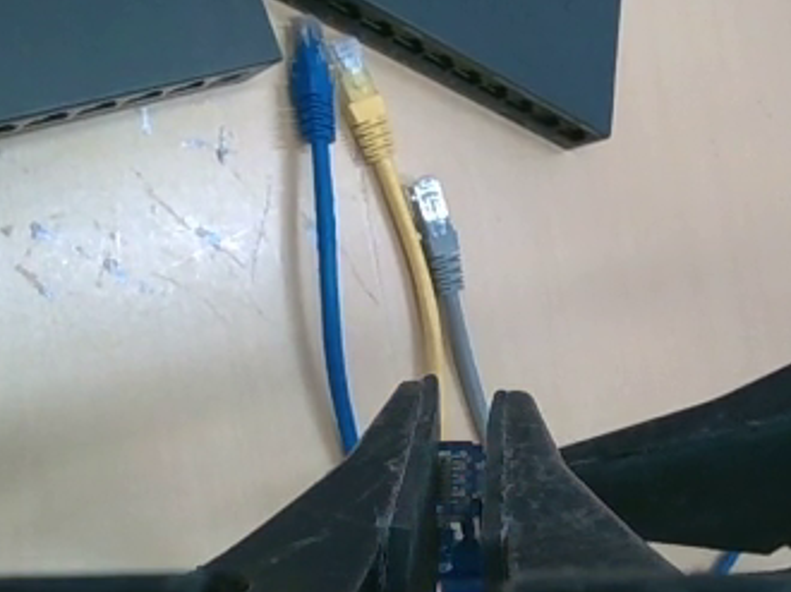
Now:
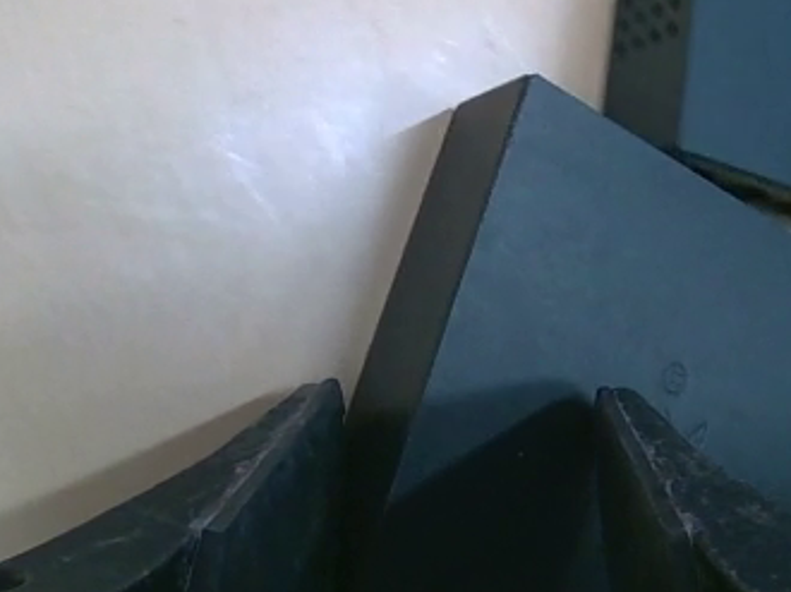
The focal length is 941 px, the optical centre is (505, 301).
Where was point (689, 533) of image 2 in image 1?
on the gripper
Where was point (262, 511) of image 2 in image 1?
on the gripper
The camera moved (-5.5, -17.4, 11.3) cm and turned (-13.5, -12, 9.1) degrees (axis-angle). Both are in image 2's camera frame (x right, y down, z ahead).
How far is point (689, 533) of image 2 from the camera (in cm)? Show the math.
Match in image 1: it moves with the camera, so can't triangulate
Depth by eye ≈ 8.6 cm
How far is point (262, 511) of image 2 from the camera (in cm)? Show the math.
Match in image 1: it moves with the camera, so can't triangulate
Depth by eye ≈ 10.1 cm
